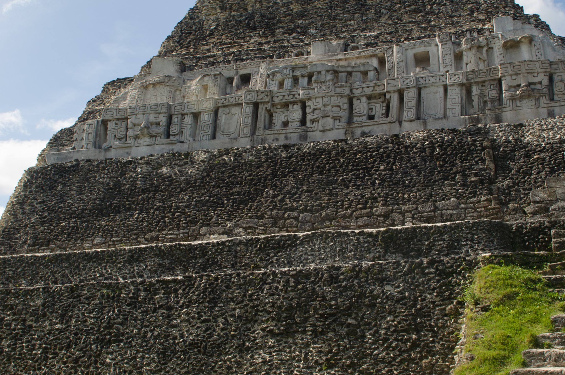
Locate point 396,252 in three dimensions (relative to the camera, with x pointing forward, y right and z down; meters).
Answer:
(9.88, 1.69, 0.96)

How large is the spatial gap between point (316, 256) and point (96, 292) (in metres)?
4.00

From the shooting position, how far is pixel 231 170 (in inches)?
598

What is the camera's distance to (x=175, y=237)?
14345 mm

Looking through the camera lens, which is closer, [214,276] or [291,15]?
[214,276]

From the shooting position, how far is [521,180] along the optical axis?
12.6 m

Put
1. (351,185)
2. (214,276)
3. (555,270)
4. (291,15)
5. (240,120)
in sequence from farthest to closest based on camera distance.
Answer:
(291,15) → (240,120) → (351,185) → (214,276) → (555,270)

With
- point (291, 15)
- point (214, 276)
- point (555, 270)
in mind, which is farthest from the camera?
point (291, 15)

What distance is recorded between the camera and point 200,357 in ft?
32.9

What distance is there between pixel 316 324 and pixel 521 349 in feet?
9.94

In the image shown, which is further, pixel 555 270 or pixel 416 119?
pixel 416 119

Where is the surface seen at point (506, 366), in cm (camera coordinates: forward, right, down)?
(723, 243, 195)

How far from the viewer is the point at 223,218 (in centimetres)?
1430

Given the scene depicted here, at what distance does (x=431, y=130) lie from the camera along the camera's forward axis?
14.3 metres

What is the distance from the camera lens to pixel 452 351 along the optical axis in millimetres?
8487

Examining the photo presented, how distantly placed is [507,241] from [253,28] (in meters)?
11.8

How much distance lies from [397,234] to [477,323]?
217 cm

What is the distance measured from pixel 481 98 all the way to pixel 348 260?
6613mm

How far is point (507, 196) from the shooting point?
1254cm

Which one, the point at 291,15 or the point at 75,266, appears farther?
the point at 291,15

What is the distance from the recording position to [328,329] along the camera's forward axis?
9.39 meters

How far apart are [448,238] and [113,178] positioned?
9182 millimetres

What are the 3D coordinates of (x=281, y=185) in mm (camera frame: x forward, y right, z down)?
(14389, -16, -38)
